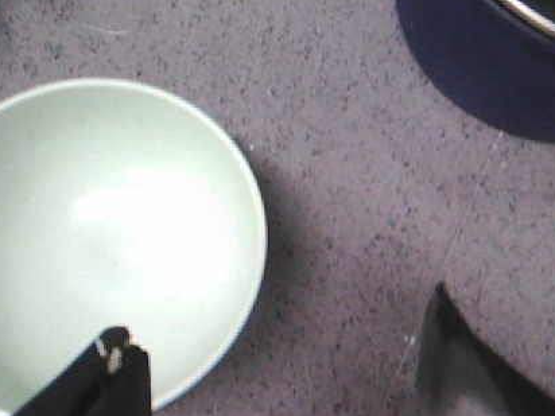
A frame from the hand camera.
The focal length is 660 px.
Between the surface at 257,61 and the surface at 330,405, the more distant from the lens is the surface at 257,61.
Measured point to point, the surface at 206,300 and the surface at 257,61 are 5 inches apart.
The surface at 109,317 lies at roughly 11 inches from the camera.
